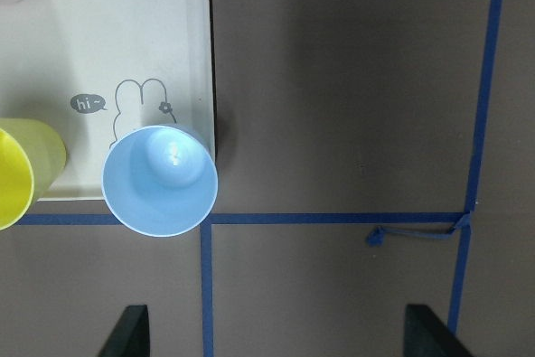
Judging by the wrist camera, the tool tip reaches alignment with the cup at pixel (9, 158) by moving up.
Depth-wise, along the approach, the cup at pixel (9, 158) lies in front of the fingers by 17.5 centimeters.
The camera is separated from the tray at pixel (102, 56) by 33.5 centimeters.
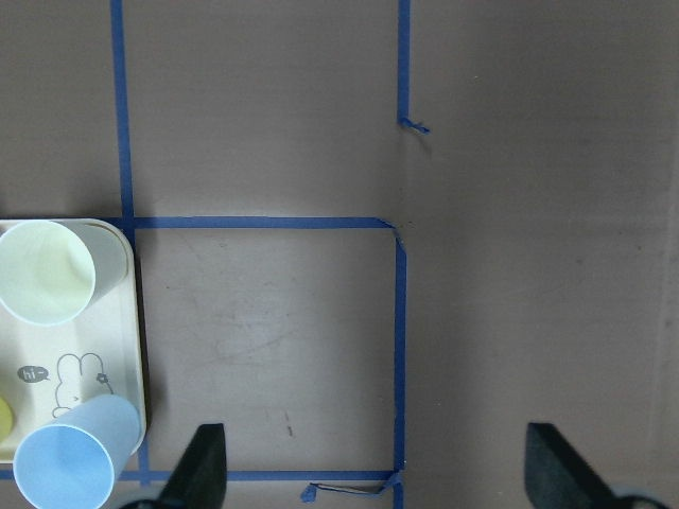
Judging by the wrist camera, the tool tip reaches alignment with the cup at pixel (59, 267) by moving up.
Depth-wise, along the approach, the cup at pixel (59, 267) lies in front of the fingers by 27.4 centimeters.
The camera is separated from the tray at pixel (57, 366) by 44.7 centimeters.
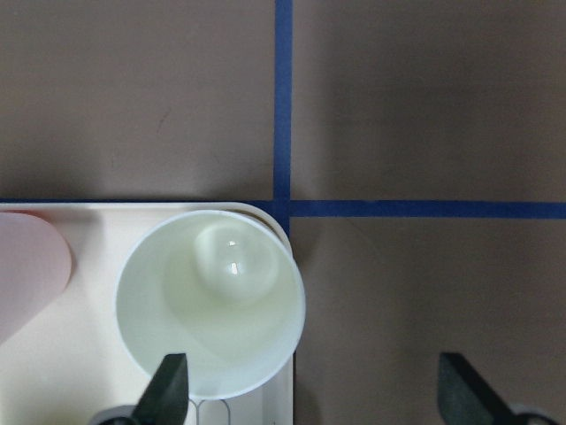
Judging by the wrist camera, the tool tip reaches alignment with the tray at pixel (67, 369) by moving down.
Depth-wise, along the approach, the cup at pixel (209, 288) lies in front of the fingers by 8.5 centimeters.
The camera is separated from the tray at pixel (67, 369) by 25.0 centimeters.
